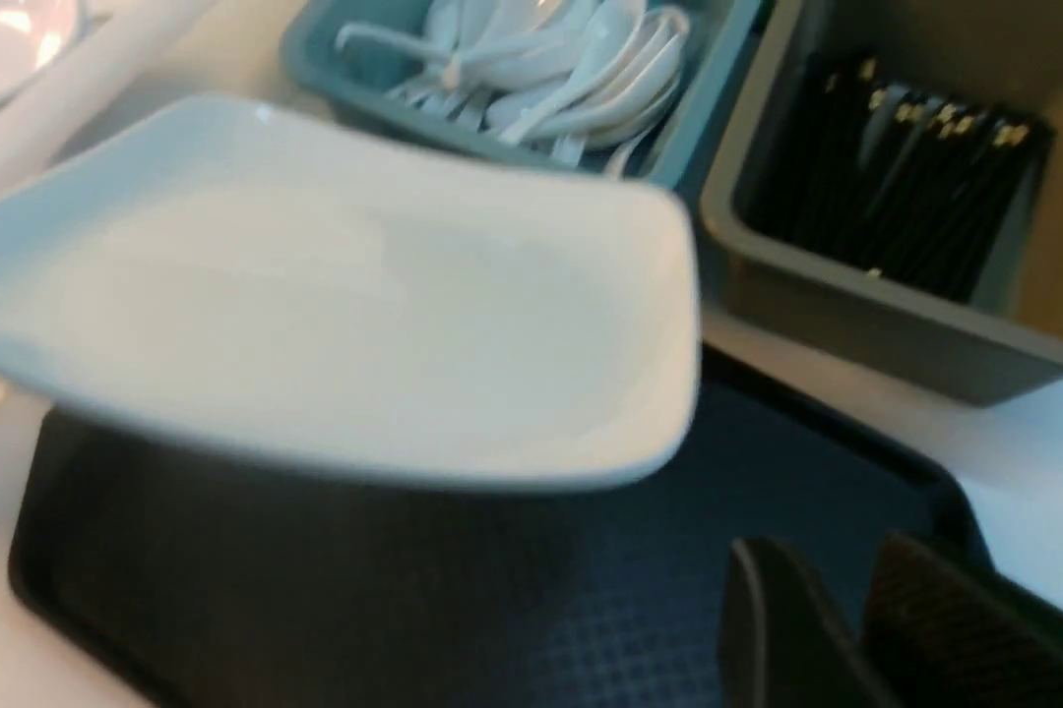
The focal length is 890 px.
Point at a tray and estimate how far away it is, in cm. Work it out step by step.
Location: (257, 586)
Endpoints: (18, 593), (966, 502)
Size in pixels = sqrt((966 - 18)**2 + (593 - 502)**2) = 952 px
True size ~ 45.9 cm
Distance = focal length * true size / size in pixels = 890 * 45.9 / 952 = 42.9 cm
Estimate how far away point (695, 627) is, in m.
0.42
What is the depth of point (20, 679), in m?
0.39
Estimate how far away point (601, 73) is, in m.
0.55
